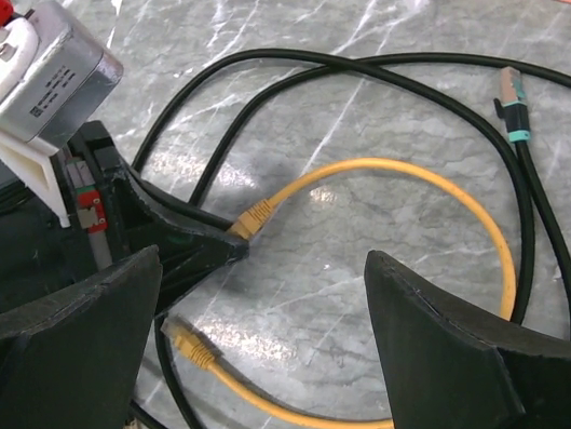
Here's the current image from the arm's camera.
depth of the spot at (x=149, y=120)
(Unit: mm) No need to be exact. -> roughly 317 millimeters
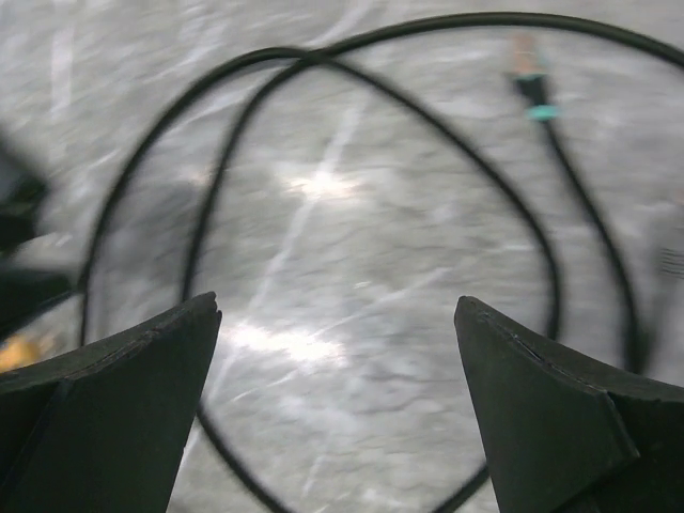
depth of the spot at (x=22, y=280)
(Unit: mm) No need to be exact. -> roughly 176 millimeters
